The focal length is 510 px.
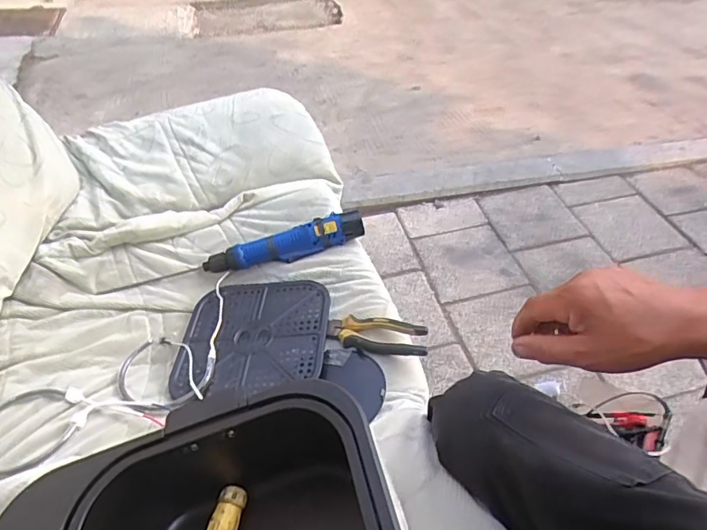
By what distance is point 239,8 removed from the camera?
2218 mm

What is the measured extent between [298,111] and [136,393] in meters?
0.630

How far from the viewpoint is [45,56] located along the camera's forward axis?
6.422 ft

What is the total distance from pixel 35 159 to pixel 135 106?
938 mm

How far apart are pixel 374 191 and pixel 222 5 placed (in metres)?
1.418

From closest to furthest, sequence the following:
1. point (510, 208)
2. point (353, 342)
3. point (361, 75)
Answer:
point (353, 342) → point (510, 208) → point (361, 75)

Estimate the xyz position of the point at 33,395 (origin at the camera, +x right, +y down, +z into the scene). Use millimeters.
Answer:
(-410, 167, 656)

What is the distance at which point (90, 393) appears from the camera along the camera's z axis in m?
0.673

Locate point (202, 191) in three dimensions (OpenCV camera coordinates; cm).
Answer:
(-28.1, -13.6, 95.4)

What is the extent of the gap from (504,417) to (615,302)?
0.159 metres

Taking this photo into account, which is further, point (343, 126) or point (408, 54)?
point (408, 54)

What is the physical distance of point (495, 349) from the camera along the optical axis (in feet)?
3.783

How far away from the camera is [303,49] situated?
6.111ft

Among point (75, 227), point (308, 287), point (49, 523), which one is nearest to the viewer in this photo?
point (49, 523)

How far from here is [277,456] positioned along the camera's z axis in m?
0.515

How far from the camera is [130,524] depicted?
0.482 meters

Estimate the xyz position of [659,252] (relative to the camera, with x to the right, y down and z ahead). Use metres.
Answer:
(0.817, -0.033, 1.368)

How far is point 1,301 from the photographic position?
0.773 meters

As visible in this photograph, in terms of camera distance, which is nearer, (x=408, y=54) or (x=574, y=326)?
(x=574, y=326)

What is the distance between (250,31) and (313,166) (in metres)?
1.567

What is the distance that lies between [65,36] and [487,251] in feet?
6.041

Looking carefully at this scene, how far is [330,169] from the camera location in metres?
0.993
